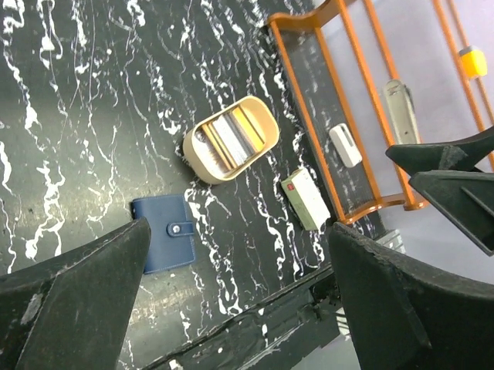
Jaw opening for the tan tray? Roughly 102 millimeters
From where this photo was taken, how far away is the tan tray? Roughly 569 millimeters
